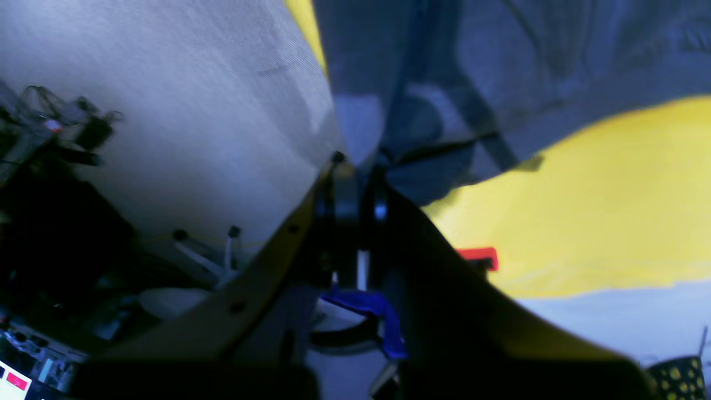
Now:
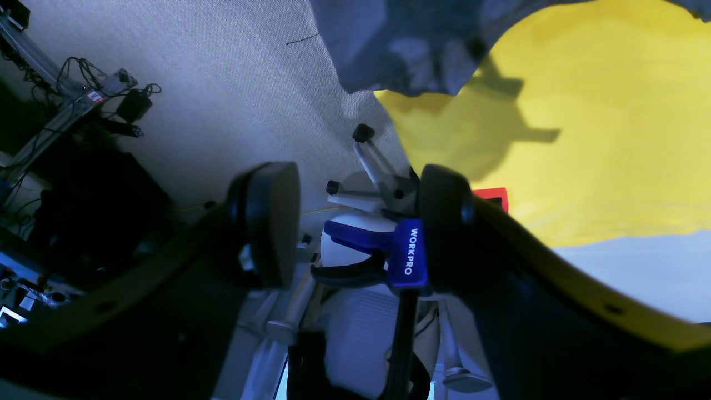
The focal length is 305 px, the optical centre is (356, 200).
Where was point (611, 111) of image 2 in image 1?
[597, 188]
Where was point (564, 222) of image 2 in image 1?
[550, 277]
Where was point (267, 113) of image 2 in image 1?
[239, 140]
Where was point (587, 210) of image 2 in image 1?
[572, 268]
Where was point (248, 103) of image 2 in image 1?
[219, 131]
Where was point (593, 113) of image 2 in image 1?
[580, 189]
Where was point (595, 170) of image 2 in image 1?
[581, 235]
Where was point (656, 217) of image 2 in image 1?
[638, 273]
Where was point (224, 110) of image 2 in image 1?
[194, 138]
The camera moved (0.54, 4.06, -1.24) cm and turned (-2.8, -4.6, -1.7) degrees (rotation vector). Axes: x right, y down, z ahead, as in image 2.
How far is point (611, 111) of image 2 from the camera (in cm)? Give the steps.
Match in image 1: (597, 188)
Lens distortion: small
With the camera's turn undone = (597, 188) rotated by (2.8, 4.6, 1.7) degrees = (641, 180)
Parallax in y = 180 − 111 = 69 px
Pixels from centre = 180 − 200 = -20 px
Depth = (focal length × move down − pixels from centre × move ahead) / parallax = (305 × 4.06 − (-20) × (-1.24)) / 69 = (1238.3 − 24.8) / 69 = 1213.5 / 69 = 17.6 cm
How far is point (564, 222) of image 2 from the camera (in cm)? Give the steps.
Match in image 1: (550, 277)
Lens distortion: small
With the camera's turn undone = (550, 277) rotated by (2.8, 4.6, 1.7) degrees = (581, 272)
Parallax in y = 272 − 222 = 50 px
Pixels from centre = 272 − 200 = 72 px
Depth = (focal length × move down − pixels from centre × move ahead) / parallax = (305 × 4.06 − 72 × (-1.24)) / 50 = (1238.3 − (-89.28)) / 50 = 1327.58 / 50 = 26.6 cm
